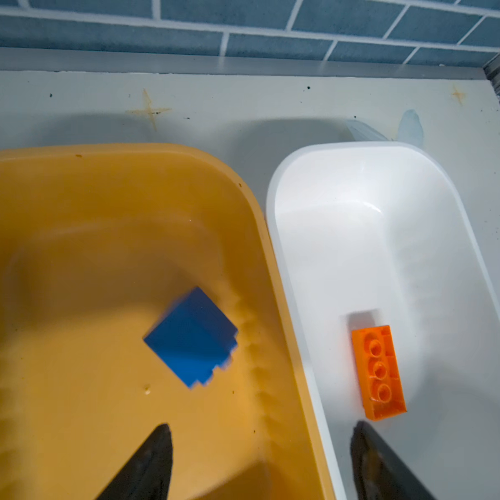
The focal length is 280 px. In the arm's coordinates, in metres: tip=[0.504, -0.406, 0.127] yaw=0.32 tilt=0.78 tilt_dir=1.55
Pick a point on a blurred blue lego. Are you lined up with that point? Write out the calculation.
Blurred blue lego: at (193, 342)
Where the gripper would land, going straight down: (211, 392)
Offset right in the image ≈ -0.017 m
Offset up in the image ≈ 0.029 m
Image right, in the arm's axes = (cos(yaw), sin(yaw)) = (cos(0.32), sin(0.32)) = (0.949, 0.315)
Image up, in the arm's axes = (-sin(yaw), cos(yaw)) = (-0.315, 0.949)
Move = offset right × image right + offset up × image up = -0.017 × (0.949, 0.315) + 0.029 × (-0.315, 0.949) = (-0.025, 0.022) m
New position = tip + move = (0.504, -0.406) + (-0.025, 0.022) = (0.479, -0.384) m
Length of the move = √((-0.025)² + 0.022²) = 0.033 m
Lined up (within 0.02 m)? 0.033 ≥ 0.02, so no
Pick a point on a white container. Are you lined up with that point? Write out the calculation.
White container: at (346, 194)
Where the gripper would land, going straight down: (211, 392)
Offset right in the image ≈ 0.105 m
Offset up in the image ≈ 0.143 m
Image right, in the arm's axes = (cos(yaw), sin(yaw)) = (cos(0.32), sin(0.32)) = (0.949, 0.315)
Image up, in the arm's axes = (-sin(yaw), cos(yaw)) = (-0.315, 0.949)
Move = offset right × image right + offset up × image up = 0.105 × (0.949, 0.315) + 0.143 × (-0.315, 0.949) = (0.055, 0.169) m
New position = tip + move = (0.504, -0.406) + (0.055, 0.169) = (0.559, -0.237) m
Length of the move = √(0.055² + 0.169²) = 0.178 m
Lined up (within 0.02 m)? 0.178 ≥ 0.02, so no
